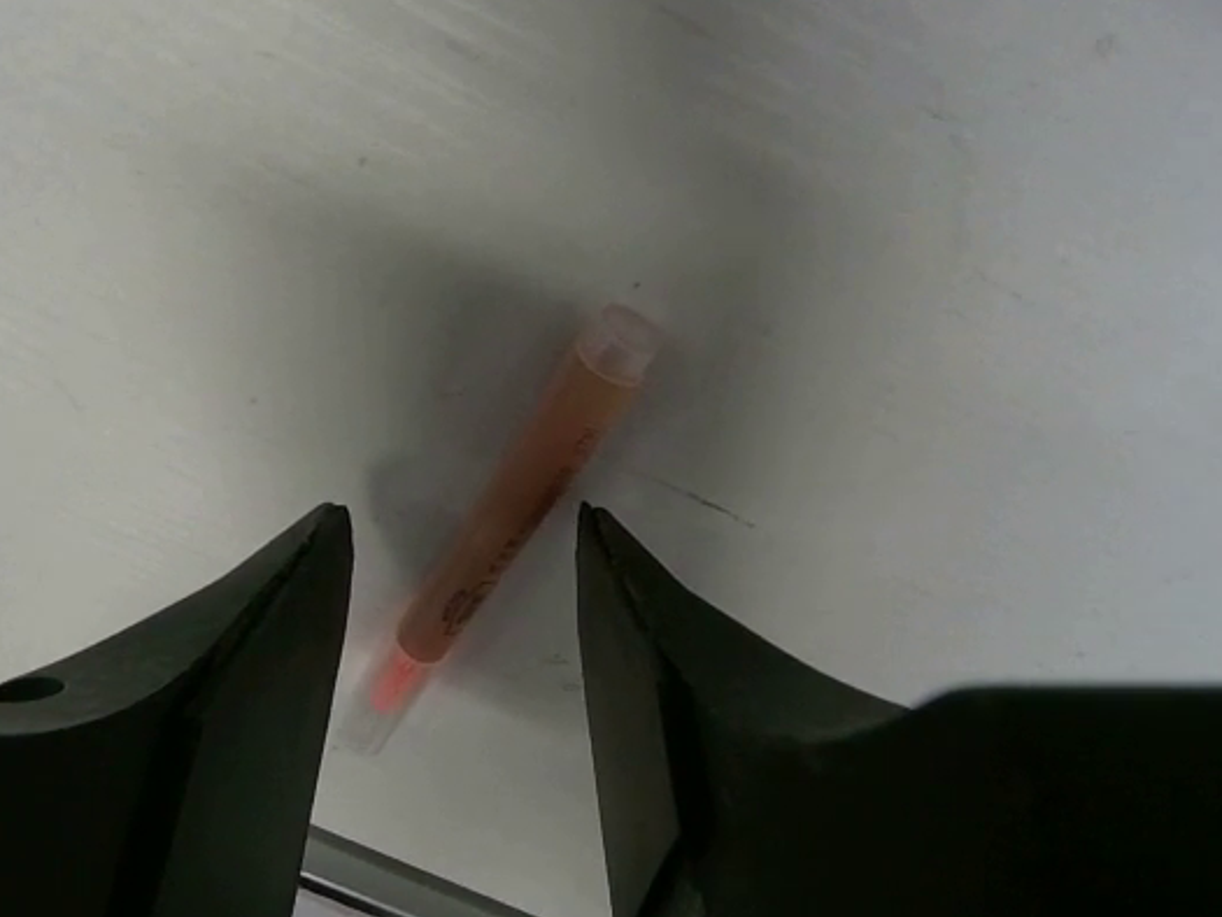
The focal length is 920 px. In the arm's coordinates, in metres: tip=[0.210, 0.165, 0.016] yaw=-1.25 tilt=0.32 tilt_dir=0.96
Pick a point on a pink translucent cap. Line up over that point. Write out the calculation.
Pink translucent cap: at (622, 340)
Spot straight below the gripper: (474, 491)
Error right in the image ≈ 0.023 m
Error up in the image ≈ 0.034 m
Image right, in the arm's axes = (cos(yaw), sin(yaw)) = (cos(-1.25), sin(-1.25)) = (0.315, -0.949)
Image up, in the arm's axes = (-sin(yaw), cos(yaw)) = (0.949, 0.315)
Move = error right × image right + error up × image up = 0.023 × (0.315, -0.949) + 0.034 × (0.949, 0.315) = (0.040, -0.011) m
Goal = tip + move = (0.210, 0.165) + (0.040, -0.011) = (0.250, 0.154) m
Distance to move = √(0.040² + (-0.011)²) = 0.041 m
Lined up before the move (within 0.02 m)? 0.041 ≥ 0.02, so no
